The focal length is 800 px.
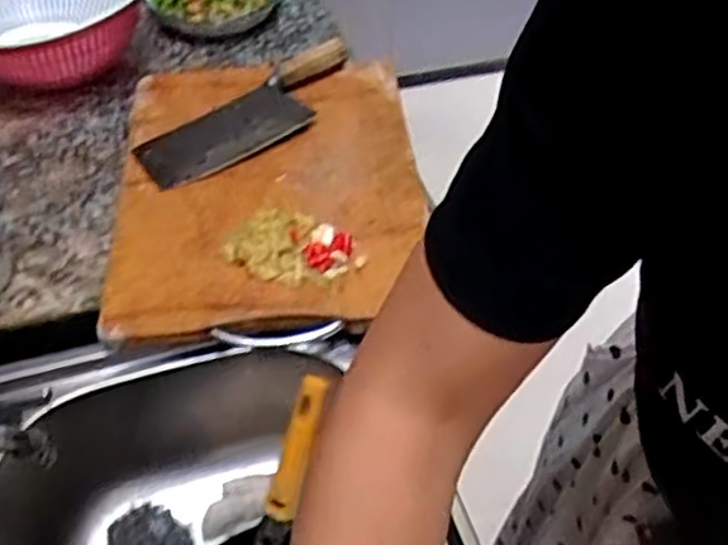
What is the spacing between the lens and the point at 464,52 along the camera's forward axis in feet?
6.889

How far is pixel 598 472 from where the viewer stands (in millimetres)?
577

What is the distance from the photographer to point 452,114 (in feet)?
6.994

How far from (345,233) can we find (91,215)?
0.840 feet

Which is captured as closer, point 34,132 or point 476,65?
point 34,132

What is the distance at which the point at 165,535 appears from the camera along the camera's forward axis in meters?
0.726

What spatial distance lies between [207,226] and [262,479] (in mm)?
244

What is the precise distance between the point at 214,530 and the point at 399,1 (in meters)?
1.499

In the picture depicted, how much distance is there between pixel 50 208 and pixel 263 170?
0.704ft

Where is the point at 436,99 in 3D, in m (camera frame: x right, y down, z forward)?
(0.192, -0.463, 2.134)

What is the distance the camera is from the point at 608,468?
0.565 m

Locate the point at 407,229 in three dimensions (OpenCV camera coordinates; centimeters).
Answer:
(3.9, -3.9, 73.1)

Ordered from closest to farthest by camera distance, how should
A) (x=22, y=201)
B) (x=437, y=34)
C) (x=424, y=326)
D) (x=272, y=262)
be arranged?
(x=424, y=326)
(x=272, y=262)
(x=22, y=201)
(x=437, y=34)

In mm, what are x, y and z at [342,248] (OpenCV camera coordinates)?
(-19, -21, 704)

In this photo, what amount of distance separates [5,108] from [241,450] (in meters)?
0.477

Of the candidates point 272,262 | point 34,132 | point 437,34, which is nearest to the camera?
point 272,262

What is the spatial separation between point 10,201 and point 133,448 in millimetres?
277

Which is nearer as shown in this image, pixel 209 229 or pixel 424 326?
pixel 424 326

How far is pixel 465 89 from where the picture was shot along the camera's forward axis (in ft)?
6.981

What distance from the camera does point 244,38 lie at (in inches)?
39.16

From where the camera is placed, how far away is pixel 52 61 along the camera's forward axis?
85.2 cm

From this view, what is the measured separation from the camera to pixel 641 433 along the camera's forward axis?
52.1cm

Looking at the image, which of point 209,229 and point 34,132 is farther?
point 34,132
